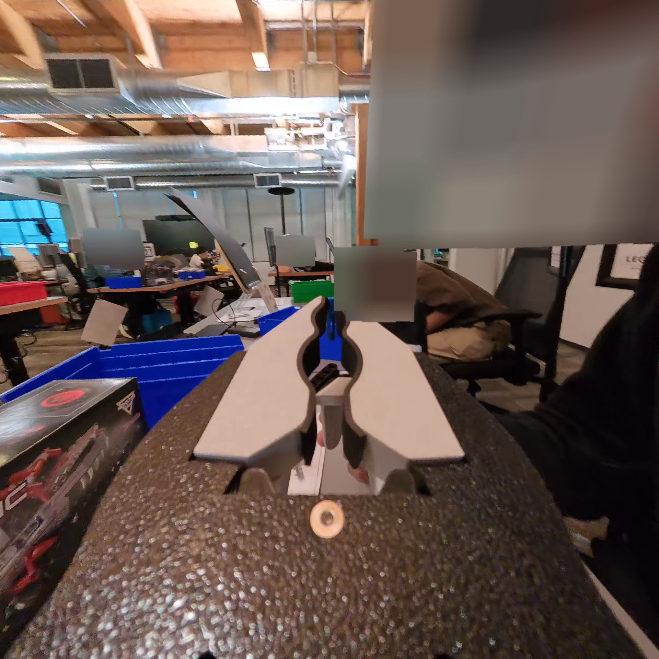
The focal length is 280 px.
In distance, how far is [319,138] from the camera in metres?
4.985

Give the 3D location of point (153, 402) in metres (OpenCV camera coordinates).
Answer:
(-0.254, 0.106, 0.400)

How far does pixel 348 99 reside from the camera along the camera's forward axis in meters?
3.080

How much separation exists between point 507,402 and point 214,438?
2.096 metres

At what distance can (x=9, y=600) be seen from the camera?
0.590 feet

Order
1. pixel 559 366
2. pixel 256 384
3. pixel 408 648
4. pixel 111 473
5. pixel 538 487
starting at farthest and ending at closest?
1. pixel 559 366
2. pixel 111 473
3. pixel 256 384
4. pixel 538 487
5. pixel 408 648

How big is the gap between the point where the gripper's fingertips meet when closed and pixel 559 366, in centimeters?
287.8

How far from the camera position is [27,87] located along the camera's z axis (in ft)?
9.159

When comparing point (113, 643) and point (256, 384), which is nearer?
point (113, 643)

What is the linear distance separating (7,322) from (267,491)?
2.253m

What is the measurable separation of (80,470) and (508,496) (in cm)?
31.7

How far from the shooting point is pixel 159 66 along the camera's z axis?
315.7cm

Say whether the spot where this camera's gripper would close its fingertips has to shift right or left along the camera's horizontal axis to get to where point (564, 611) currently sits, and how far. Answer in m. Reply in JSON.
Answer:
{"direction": "right", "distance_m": 0.034}

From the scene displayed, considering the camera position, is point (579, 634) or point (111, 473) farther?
point (111, 473)

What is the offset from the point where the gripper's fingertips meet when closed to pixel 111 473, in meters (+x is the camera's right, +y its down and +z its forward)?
(-0.210, 0.154, 0.115)

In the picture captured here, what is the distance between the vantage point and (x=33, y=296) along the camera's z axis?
5.288ft

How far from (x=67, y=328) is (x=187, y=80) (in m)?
3.797

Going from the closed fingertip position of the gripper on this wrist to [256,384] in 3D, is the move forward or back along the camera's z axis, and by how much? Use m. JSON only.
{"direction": "back", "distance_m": 0.069}

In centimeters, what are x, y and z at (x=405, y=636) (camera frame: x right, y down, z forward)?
(1.0, 4.2, 3.8)

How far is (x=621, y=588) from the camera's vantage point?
240 millimetres

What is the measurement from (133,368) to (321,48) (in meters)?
4.336

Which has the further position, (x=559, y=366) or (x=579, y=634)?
(x=559, y=366)

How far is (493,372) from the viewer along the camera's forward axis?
4.037ft

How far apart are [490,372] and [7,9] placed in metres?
5.376

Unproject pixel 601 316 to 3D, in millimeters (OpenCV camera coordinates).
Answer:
(2433, -118, 2476)

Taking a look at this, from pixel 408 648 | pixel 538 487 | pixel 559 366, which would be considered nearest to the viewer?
pixel 408 648

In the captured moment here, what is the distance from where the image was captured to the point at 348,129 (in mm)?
4366
